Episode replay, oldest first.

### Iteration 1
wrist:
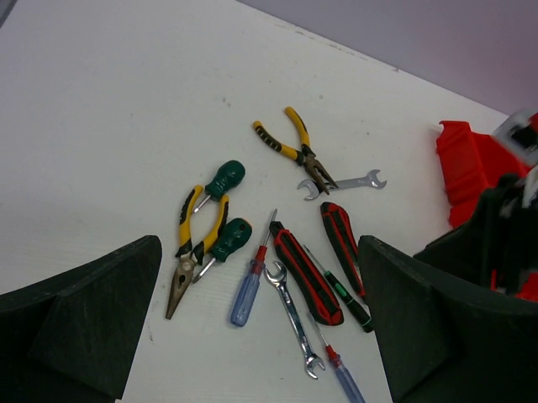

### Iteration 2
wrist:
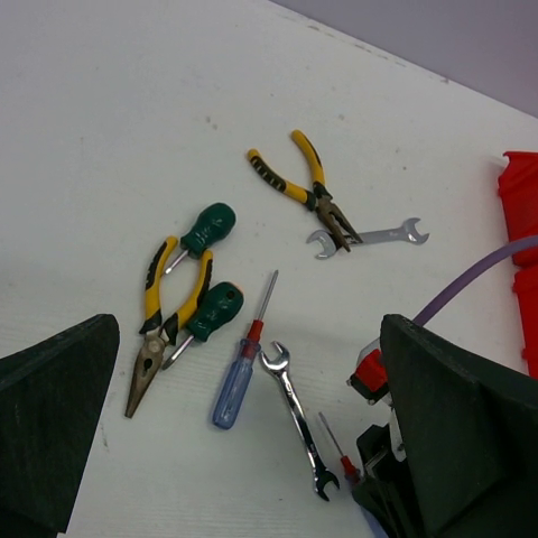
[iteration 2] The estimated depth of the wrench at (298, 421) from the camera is 40.4 cm.
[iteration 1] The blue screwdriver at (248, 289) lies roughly 25.6 cm from the fingertips.
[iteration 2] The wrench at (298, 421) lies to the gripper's right.
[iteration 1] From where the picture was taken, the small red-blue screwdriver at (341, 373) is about 40.3 cm away.
